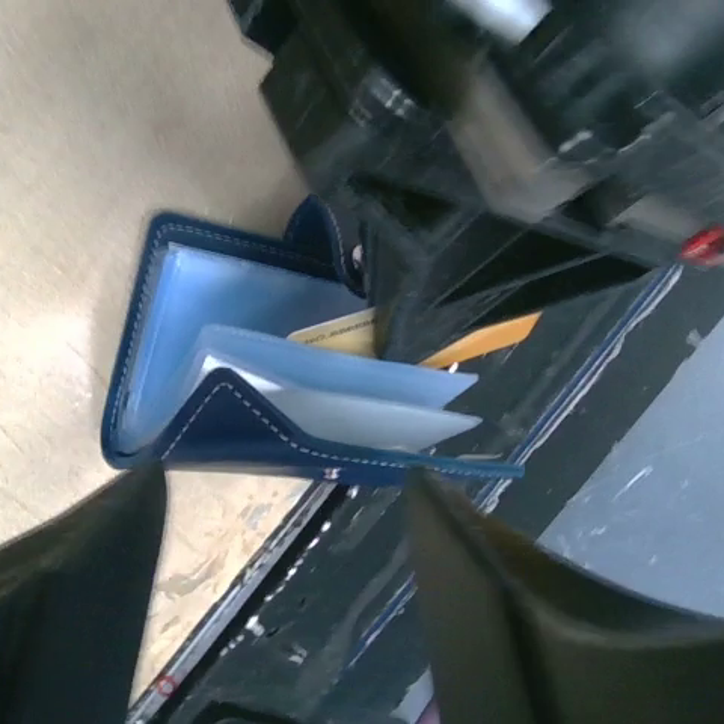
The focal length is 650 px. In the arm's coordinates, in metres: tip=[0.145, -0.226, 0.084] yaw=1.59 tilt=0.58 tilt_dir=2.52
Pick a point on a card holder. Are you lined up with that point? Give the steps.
Card holder: pixel (239, 400)
Spot straight below the gripper: (266, 449)
Gap right in the picture ≈ -0.005 m
Gap up in the picture ≈ 0.012 m
Picture right, in the arm's axes = (cos(yaw), sin(yaw)) = (cos(1.59), sin(1.59)) = (-0.019, 1.000)
Picture up, in the arm's axes = (-sin(yaw), cos(yaw)) = (-1.000, -0.019)
Move = gap right · picture right + gap up · picture up = -0.005 · (-0.019, 1.000) + 0.012 · (-1.000, -0.019) = (-0.012, -0.005) m
New position = tip + move = (0.145, -0.226) + (-0.012, -0.005) = (0.133, -0.231) m
Length of the move = √((-0.012)² + (-0.005)²) = 0.013 m
Lined up (within 0.02 m)? 0.013 < 0.02, so yes
